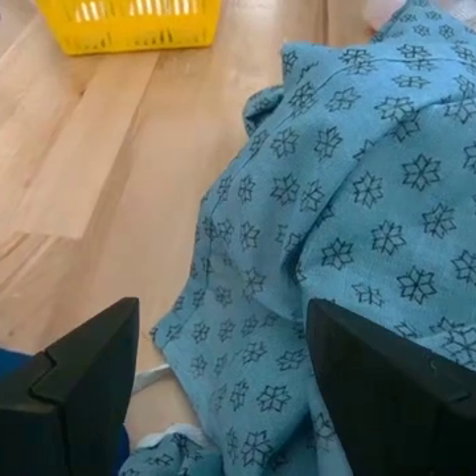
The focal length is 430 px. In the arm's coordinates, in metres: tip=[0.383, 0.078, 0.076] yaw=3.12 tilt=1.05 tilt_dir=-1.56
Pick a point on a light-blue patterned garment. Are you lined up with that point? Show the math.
Light-blue patterned garment: pixel (410, 202)
Going straight down, the gripper lands at: (229, 367)
Gap right in the picture ≈ 0.047 m
Gap up in the picture ≈ 0.023 m
Picture right, in the arm's axes = (cos(yaw), sin(yaw)) = (cos(3.12), sin(3.12)) = (-1.000, 0.022)
Picture up, in the arm's axes = (-sin(yaw), cos(yaw)) = (-0.022, -1.000)
Move = gap right · picture right + gap up · picture up = 0.047 · (-1.000, 0.022) + 0.023 · (-0.022, -1.000) = (-0.048, -0.022) m
New position = tip + move = (0.383, 0.078) + (-0.048, -0.022) = (0.335, 0.056) m
Distance to move = √((-0.048)² + (-0.022)²) = 0.053 m
Lined up (within 0.02 m)? 0.053 ≥ 0.02, so no
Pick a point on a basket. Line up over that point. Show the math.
Basket: pixel (95, 25)
Going straight down, the gripper lands at: (229, 367)
Gap right in the picture ≈ -0.088 m
Gap up in the picture ≈ 0.289 m
Picture right, in the arm's axes = (cos(yaw), sin(yaw)) = (cos(3.12), sin(3.12)) = (-1.000, 0.022)
Picture up, in the arm's axes = (-sin(yaw), cos(yaw)) = (-0.022, -1.000)
Move = gap right · picture right + gap up · picture up = -0.088 · (-1.000, 0.022) + 0.289 · (-0.022, -1.000) = (0.082, -0.291) m
New position = tip + move = (0.383, 0.078) + (0.082, -0.291) = (0.465, -0.213) m
Distance to move = √(0.082² + (-0.291)²) = 0.302 m
Lined up before the move (within 0.02 m)? 0.302 ≥ 0.02, so no
